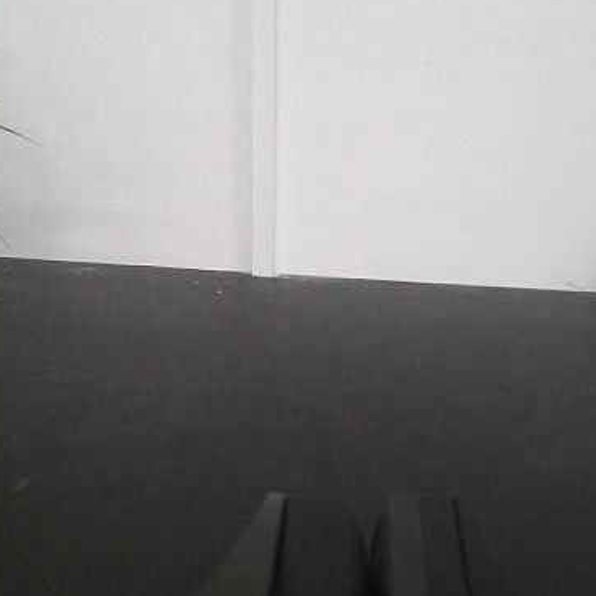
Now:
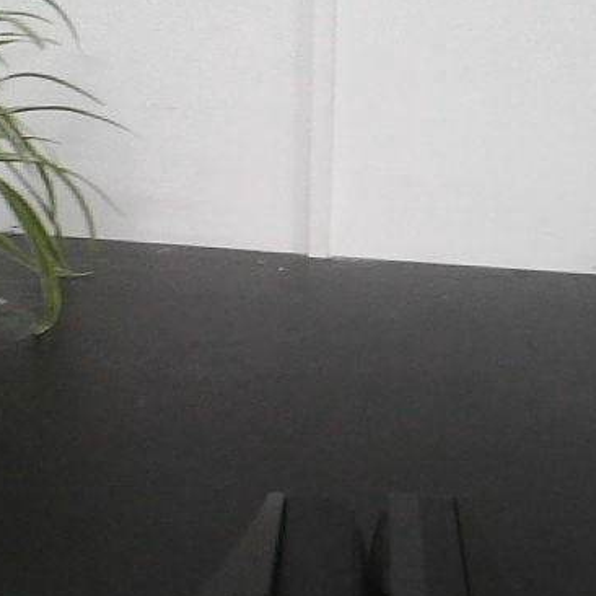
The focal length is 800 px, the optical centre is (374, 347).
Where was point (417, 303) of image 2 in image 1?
[372, 333]
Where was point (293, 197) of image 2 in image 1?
[232, 209]
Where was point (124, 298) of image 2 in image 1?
[25, 335]
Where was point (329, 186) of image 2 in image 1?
[272, 196]
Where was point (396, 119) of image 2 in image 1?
[346, 120]
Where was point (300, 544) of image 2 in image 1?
on the gripper
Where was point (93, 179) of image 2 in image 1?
[0, 191]
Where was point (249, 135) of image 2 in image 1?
[179, 140]
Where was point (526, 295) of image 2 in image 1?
[496, 319]
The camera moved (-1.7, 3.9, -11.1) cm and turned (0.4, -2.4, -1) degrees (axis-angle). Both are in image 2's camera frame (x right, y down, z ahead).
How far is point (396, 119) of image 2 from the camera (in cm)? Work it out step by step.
In image 1: (346, 120)
Lens distortion: small
With the camera's turn undone = (346, 120) rotated by (-0.4, 2.4, 1) degrees = (383, 126)
Shift in x = 383 − 396 = -13 px
Pixels from centre = 383 − 374 = 9 px
Depth = (focal length × move right − pixels from centre × move ahead) / shift = (800 × (-1.7) − 9 × (-11.1)) / (-13) = (-1360 − (-99.9)) / (-13) = -1260.1 / (-13) = 96.9 cm
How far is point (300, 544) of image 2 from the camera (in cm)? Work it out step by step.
In image 1: it moves with the camera, so can't triangulate
Estimated depth ≈ 10.5 cm
